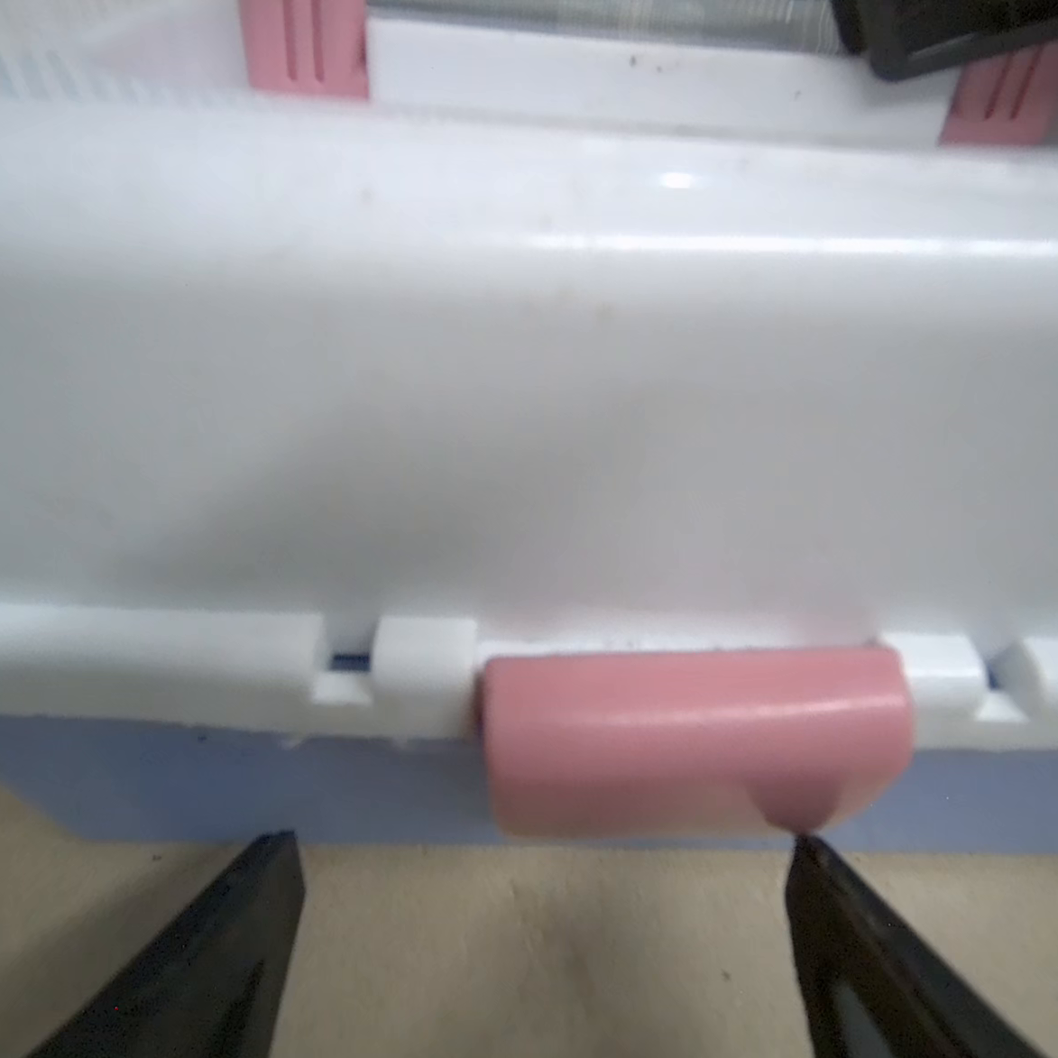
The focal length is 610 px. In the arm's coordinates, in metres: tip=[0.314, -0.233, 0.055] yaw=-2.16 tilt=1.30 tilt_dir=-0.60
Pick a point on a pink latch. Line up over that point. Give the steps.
Pink latch: pixel (695, 740)
Going straight down, the gripper lands at: (533, 873)
Offset right in the picture ≈ 0.017 m
Offset up in the picture ≈ -0.002 m
Picture right, in the arm's axes = (cos(yaw), sin(yaw)) = (cos(-2.16), sin(-2.16)) = (-0.556, -0.831)
Picture up, in the arm's axes = (-sin(yaw), cos(yaw)) = (0.831, -0.556)
Move = offset right · picture right + offset up · picture up = 0.017 · (-0.556, -0.831) + (-0.002) · (0.831, -0.556) = (-0.011, -0.013) m
New position = tip + move = (0.314, -0.233) + (-0.011, -0.013) = (0.303, -0.246) m
Distance to move = √((-0.011)² + (-0.013)²) = 0.017 m
Lined up to begin with (within 0.02 m)? 0.017 < 0.02, so yes
